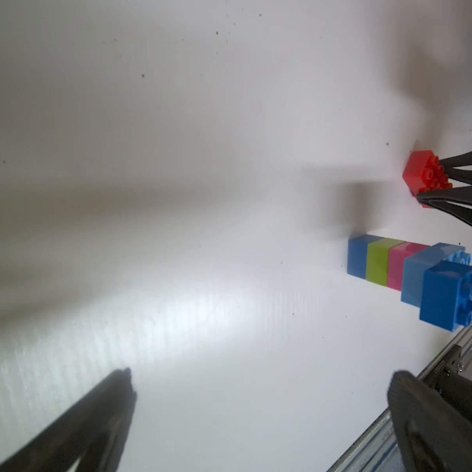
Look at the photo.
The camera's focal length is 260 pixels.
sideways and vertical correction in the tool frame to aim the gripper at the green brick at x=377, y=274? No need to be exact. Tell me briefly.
Move 10 cm right and 4 cm down.
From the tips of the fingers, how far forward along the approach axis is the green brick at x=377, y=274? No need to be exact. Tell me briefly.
Close to 12 cm.
